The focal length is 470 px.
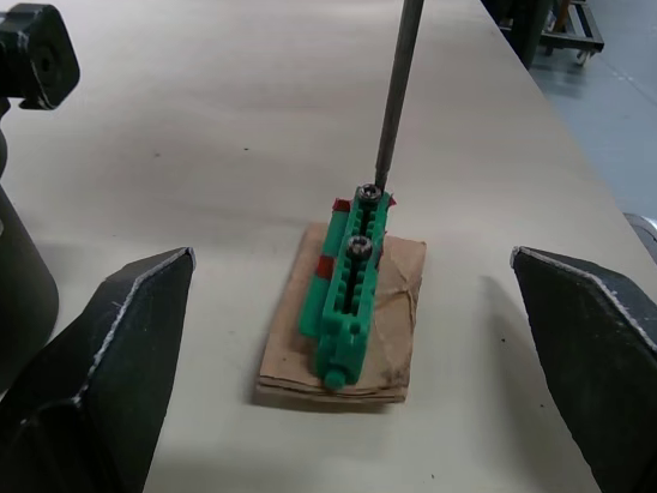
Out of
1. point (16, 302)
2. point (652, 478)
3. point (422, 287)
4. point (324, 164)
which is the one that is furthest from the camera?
point (324, 164)

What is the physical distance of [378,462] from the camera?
0.286ft

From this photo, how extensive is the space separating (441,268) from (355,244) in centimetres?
3.1

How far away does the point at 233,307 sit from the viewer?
0.108 meters

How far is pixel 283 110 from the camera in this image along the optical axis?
0.538ft

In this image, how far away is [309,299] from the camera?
0.101 meters

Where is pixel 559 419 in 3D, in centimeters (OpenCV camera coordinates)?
(4.6, 3.4, 9.4)

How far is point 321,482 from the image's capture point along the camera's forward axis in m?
0.084

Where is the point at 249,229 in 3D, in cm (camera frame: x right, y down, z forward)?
(-2.1, -0.5, 12.4)

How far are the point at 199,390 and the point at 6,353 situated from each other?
0.037 meters

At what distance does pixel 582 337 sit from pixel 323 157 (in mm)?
92

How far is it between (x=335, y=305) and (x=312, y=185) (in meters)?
0.053

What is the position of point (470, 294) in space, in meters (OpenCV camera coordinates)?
(0.034, 0.011, 0.113)

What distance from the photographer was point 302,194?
134mm

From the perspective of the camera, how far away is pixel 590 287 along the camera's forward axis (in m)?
0.076

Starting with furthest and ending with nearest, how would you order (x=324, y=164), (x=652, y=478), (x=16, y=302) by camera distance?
(x=324, y=164), (x=16, y=302), (x=652, y=478)

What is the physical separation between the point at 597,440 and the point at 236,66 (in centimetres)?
17.1

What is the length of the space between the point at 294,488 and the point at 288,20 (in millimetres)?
202

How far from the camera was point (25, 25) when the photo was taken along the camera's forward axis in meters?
0.061

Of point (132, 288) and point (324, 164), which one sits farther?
point (324, 164)

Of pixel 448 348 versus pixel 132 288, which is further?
pixel 448 348

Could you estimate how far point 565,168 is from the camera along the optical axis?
0.149 m

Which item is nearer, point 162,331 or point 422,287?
point 162,331
